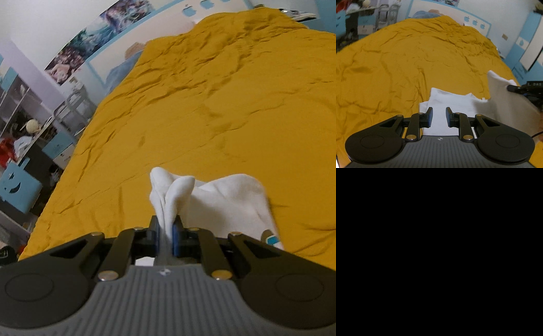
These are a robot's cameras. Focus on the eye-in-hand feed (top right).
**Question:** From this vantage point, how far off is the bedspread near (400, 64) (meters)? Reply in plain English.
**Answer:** The distance between the lens and the bedspread near (400, 64) is 0.367 m.

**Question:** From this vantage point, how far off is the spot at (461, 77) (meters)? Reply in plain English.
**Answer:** The distance between the lens and the spot at (461, 77) is 0.447 m.

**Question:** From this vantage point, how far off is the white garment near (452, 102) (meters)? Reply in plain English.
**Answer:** The distance between the lens and the white garment near (452, 102) is 0.317 m.

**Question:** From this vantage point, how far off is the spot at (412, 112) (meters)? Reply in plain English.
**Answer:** The distance between the lens and the spot at (412, 112) is 0.253 m.

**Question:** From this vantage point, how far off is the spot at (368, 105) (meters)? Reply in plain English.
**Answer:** The distance between the lens and the spot at (368, 105) is 0.206 m.

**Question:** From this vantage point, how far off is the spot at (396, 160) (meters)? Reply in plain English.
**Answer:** The distance between the lens and the spot at (396, 160) is 0.038 m.

